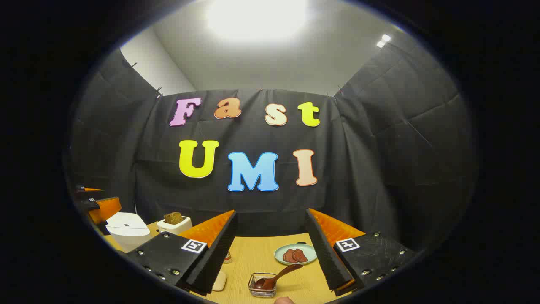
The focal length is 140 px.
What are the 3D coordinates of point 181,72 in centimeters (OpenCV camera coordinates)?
(-189.2, -195.7, 190.4)

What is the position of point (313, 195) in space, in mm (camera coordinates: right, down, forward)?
(307, 341, 924)

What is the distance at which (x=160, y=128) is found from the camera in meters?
0.917

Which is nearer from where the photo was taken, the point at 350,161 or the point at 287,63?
the point at 350,161

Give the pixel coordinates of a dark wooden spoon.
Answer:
[278,274]

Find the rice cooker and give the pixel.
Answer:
(126, 231)

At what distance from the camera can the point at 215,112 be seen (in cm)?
104.9

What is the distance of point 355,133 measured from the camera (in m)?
0.930

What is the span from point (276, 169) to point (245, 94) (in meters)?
0.830

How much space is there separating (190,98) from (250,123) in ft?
2.278

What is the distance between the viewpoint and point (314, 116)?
1.176 meters

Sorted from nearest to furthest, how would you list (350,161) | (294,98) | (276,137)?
(350,161), (276,137), (294,98)

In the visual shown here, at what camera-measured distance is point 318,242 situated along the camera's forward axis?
3.56 inches

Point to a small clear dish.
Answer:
(262, 286)

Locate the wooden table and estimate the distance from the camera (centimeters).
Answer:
(253, 257), 46.4 centimeters

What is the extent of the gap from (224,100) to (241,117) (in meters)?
0.265

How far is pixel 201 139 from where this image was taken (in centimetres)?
96.7

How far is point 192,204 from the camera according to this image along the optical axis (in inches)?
32.67

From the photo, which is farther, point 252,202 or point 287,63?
point 287,63

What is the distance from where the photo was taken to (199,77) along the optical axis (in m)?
2.237

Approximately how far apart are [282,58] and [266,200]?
2.434 m
